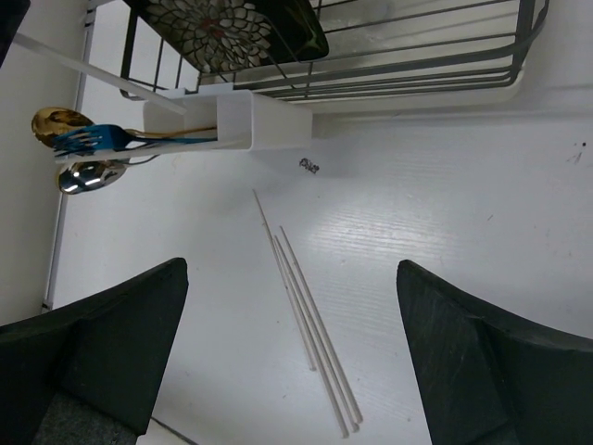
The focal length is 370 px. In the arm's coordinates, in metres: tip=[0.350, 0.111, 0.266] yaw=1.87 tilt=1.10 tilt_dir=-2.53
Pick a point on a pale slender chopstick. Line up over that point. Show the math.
Pale slender chopstick: pixel (353, 408)
Going straight down, the gripper lands at: (429, 271)
Gap right in the picture ≈ -0.085 m
Gap up in the picture ≈ -0.143 m
Picture right, in the arm's axes = (cos(yaw), sin(yaw)) = (cos(1.87), sin(1.87)) = (-0.295, 0.956)
Picture up, in the arm's axes = (-sin(yaw), cos(yaw)) = (-0.956, -0.295)
Move = gap right × picture right + gap up × picture up = -0.085 × (-0.295, 0.956) + (-0.143) × (-0.956, -0.295) = (0.162, -0.039) m
New position = tip + move = (0.350, 0.111) + (0.162, -0.039) = (0.512, 0.072) m
Distance to move = √(0.162² + (-0.039)²) = 0.167 m
Lined up already (within 0.02 m)? 0.167 ≥ 0.02, so no
